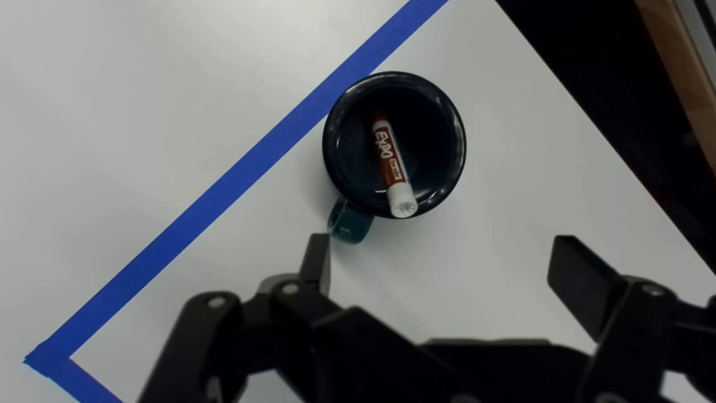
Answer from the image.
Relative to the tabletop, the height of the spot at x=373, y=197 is nine centimetres.
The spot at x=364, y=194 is nine centimetres above the tabletop.
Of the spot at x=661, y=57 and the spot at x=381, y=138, the spot at x=381, y=138 is higher.
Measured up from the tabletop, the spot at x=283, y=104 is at zero centimetres.
